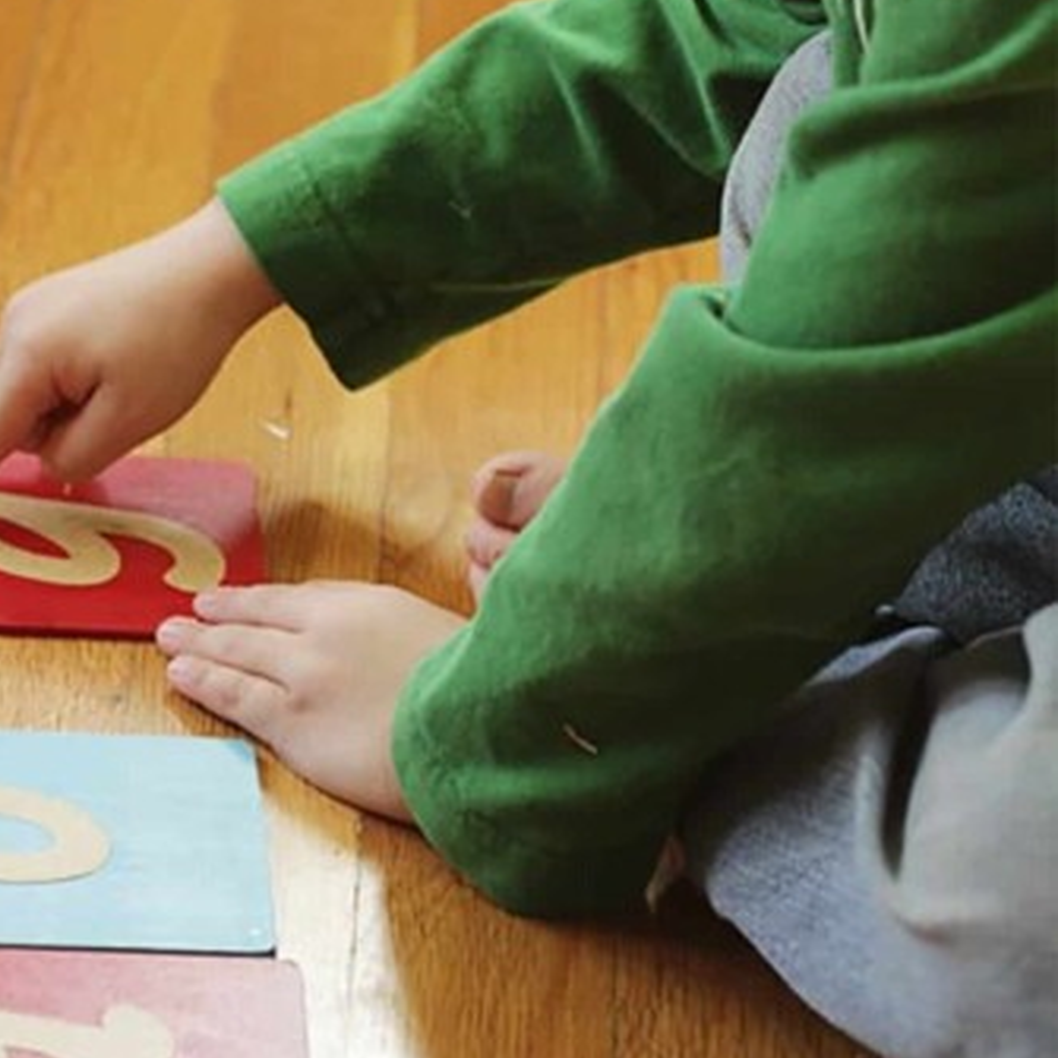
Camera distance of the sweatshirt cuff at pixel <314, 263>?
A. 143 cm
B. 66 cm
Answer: A
